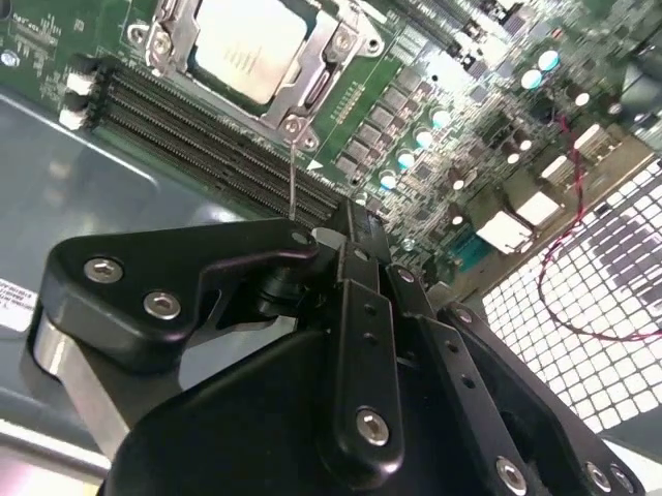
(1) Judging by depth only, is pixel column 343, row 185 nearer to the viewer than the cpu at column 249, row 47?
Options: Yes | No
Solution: No
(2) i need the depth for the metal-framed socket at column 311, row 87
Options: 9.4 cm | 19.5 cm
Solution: 19.5 cm
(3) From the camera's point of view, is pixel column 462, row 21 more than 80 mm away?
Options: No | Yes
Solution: Yes
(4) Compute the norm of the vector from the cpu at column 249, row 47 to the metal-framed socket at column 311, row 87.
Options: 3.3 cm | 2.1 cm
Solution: 3.3 cm
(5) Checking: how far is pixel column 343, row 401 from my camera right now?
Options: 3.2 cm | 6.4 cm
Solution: 6.4 cm
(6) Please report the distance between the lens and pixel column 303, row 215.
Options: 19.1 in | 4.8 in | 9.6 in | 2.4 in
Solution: 9.6 in
